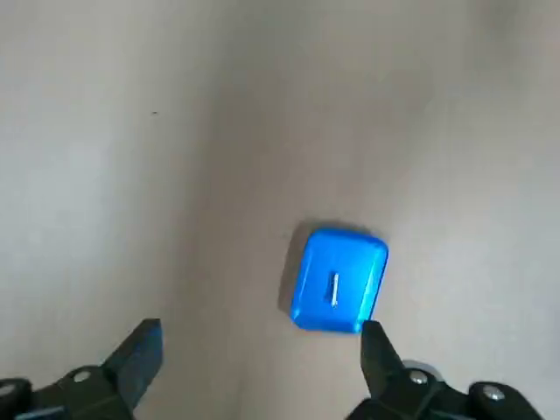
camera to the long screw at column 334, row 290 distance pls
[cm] ~33.4cm
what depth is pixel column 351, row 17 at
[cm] ~31.2cm
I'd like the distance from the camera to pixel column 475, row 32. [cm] ~33.2cm
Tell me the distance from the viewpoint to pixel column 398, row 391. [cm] ~9.0cm
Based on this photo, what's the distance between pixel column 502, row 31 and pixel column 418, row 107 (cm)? ~11.4cm
